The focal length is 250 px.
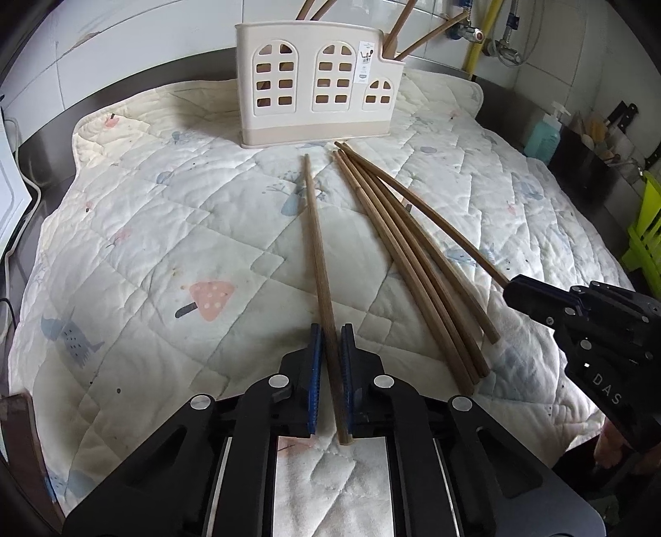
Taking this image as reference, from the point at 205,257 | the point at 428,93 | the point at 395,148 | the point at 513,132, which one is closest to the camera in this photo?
the point at 205,257

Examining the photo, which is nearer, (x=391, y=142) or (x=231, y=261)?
(x=231, y=261)

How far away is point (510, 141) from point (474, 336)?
24.48 inches

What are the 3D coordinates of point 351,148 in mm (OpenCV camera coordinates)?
(21, -129, 258)

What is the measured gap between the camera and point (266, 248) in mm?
162

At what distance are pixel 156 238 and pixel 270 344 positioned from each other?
0.403 ft

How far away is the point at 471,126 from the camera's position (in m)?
0.415

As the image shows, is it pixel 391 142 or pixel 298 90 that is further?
pixel 391 142

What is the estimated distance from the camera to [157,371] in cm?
10.3

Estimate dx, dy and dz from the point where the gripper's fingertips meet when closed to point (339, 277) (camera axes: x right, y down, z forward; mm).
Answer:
(4, -28, 24)

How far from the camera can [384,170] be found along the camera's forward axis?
23.8 cm

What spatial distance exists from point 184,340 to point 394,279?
12.9 centimetres

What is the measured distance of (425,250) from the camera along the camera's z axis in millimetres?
175

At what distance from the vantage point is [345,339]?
108mm

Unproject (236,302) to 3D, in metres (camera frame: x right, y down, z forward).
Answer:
(-0.054, 0.020, 0.136)

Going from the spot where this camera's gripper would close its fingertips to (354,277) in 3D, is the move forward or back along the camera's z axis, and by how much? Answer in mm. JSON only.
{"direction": "forward", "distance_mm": 25}

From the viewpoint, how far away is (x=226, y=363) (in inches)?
4.51

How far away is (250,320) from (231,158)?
18.4 centimetres

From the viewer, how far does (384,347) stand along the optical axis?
13.1cm

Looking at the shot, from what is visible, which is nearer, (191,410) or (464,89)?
(191,410)

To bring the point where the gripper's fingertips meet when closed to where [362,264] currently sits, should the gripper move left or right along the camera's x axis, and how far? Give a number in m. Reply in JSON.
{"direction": "right", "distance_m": 0.019}

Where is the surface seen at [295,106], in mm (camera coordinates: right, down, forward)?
(-39, -168, 227)

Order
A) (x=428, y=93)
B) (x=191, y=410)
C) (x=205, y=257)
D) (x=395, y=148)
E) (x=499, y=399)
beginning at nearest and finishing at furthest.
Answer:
(x=191, y=410) → (x=499, y=399) → (x=205, y=257) → (x=395, y=148) → (x=428, y=93)

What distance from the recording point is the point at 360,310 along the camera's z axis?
143 millimetres

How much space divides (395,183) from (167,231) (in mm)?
192

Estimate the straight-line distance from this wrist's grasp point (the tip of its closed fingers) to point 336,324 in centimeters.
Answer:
0.7

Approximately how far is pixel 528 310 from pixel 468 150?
29.2 centimetres
